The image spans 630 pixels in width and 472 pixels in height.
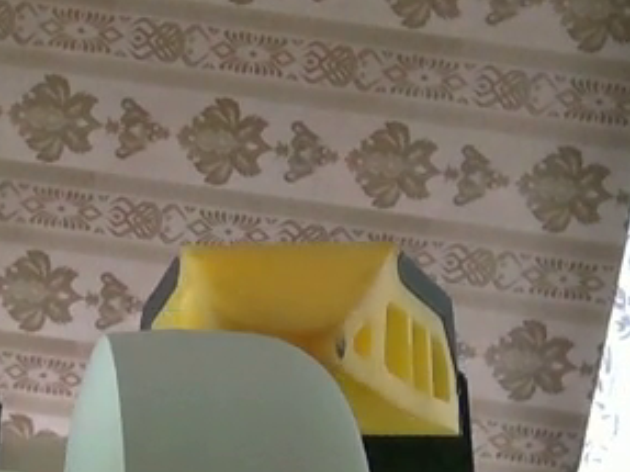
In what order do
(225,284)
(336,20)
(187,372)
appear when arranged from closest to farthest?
1. (187,372)
2. (225,284)
3. (336,20)

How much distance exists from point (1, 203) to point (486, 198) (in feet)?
1.279

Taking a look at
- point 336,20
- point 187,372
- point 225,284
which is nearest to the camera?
point 187,372

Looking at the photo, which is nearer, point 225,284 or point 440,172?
point 225,284

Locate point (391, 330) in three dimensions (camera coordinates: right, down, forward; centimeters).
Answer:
(1.2, 1.5, 13.6)

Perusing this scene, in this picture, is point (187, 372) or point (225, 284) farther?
point (225, 284)

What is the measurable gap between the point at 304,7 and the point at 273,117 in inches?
3.45

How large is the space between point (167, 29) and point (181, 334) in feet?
1.992

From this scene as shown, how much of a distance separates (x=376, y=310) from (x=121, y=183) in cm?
57.8

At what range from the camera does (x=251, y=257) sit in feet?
0.401

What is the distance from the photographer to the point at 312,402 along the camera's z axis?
8.6 cm

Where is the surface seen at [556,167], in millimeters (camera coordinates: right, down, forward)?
(188, -54, 703)

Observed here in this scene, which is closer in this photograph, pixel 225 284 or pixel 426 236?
pixel 225 284

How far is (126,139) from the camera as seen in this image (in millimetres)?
673

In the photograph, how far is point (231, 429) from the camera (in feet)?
0.263

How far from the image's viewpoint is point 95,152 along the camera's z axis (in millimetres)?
672

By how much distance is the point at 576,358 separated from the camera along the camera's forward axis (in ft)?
2.382

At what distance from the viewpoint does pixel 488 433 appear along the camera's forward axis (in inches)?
28.75

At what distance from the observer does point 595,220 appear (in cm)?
71.1

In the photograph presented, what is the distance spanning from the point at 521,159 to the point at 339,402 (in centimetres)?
63.6

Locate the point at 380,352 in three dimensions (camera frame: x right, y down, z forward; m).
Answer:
(0.010, 0.017, 0.131)

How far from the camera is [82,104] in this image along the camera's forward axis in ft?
2.186

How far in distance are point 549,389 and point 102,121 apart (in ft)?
1.392
